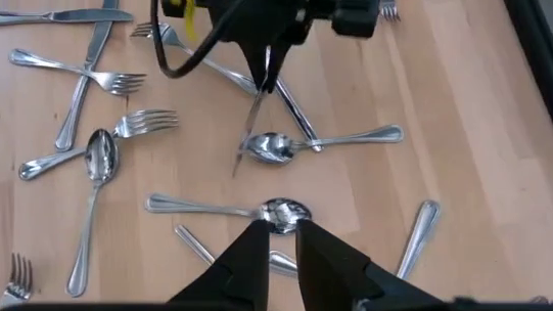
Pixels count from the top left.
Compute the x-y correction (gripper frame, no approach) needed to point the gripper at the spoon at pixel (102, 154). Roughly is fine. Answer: 7 in left, 2 in down.
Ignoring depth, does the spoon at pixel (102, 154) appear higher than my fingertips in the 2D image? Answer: Yes.
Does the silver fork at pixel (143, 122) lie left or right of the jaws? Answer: Left.
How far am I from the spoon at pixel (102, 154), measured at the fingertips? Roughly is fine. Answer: 12 in.
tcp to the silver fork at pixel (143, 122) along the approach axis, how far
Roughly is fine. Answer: 11 in.
